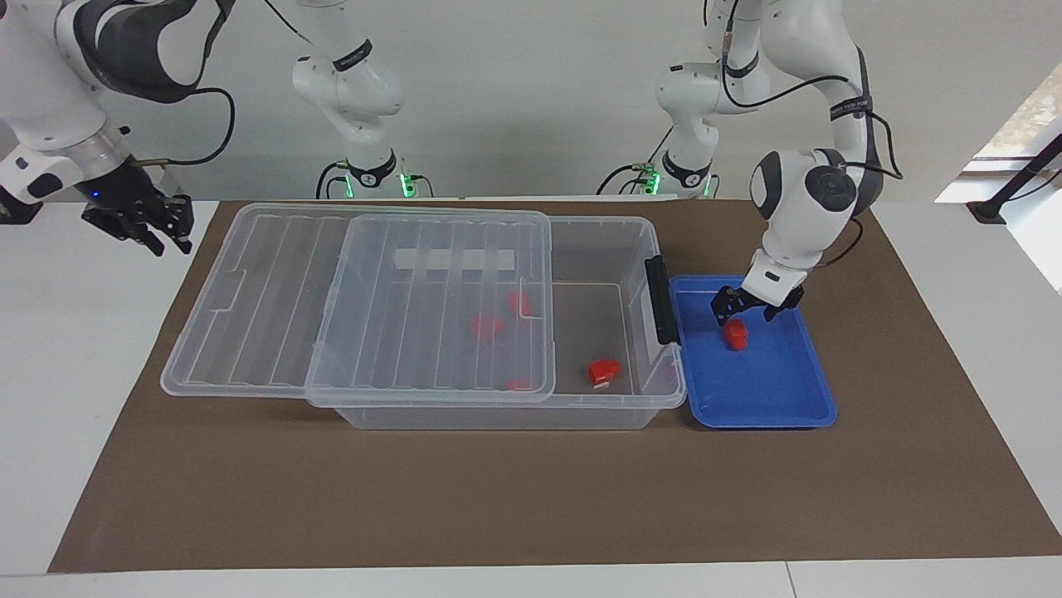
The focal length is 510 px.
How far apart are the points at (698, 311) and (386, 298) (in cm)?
62.5
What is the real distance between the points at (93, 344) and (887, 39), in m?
2.247
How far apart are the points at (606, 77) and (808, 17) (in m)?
1.013
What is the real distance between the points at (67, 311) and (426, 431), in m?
0.791
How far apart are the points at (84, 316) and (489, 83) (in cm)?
124.1
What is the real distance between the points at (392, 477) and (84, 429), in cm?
55.6
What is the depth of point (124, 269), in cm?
110.0
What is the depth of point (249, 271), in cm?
87.7
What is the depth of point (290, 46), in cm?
154.6
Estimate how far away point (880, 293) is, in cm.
111.0
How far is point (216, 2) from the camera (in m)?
0.663
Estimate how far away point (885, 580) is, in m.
0.783
